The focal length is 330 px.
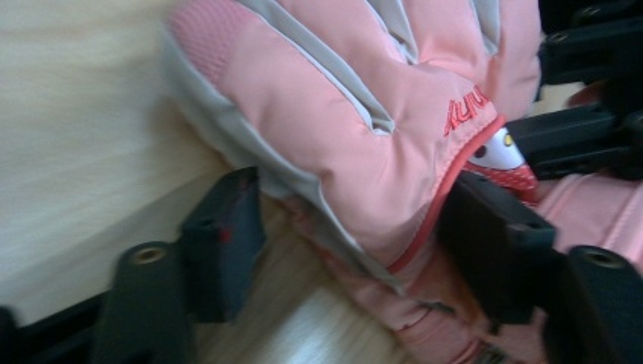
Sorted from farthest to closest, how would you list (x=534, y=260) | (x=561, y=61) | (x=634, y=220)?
(x=561, y=61), (x=634, y=220), (x=534, y=260)

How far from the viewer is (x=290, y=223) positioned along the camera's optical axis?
0.118 meters

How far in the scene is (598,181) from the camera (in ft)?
0.312

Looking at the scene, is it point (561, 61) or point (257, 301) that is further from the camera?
point (561, 61)

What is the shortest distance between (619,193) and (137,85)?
152 mm

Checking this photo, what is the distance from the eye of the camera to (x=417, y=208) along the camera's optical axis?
85mm

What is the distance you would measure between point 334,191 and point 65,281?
7.3 centimetres

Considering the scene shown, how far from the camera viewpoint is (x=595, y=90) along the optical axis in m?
0.140

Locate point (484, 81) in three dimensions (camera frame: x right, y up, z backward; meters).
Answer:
(0.056, 0.035, -0.113)

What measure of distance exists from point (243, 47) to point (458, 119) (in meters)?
0.060

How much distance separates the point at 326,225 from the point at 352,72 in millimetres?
43

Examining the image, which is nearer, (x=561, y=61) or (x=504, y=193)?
(x=504, y=193)

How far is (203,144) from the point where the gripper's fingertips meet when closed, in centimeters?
5.5

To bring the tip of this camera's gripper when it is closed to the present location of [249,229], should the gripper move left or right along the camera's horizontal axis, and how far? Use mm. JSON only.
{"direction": "left", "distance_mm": 28}

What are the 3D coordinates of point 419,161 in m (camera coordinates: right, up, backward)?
(0.025, 0.005, -0.085)

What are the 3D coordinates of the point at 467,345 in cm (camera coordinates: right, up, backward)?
(4.7, -5.3, -10.6)

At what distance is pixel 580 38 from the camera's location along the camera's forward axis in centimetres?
12.6

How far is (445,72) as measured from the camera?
9.4 centimetres

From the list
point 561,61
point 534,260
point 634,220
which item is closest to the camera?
point 534,260

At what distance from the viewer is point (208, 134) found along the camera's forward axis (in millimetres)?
107

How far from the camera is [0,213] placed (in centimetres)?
8.2

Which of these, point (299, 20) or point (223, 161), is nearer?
point (299, 20)

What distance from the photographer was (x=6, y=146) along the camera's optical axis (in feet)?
0.289

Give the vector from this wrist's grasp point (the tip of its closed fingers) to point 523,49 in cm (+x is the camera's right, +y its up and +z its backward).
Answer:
(6.6, 5.7, -0.9)

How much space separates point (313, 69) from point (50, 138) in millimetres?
78

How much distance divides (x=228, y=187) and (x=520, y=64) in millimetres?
111

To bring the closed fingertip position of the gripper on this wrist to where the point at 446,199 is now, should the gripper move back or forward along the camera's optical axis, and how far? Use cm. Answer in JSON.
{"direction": "back", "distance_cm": 2.2}
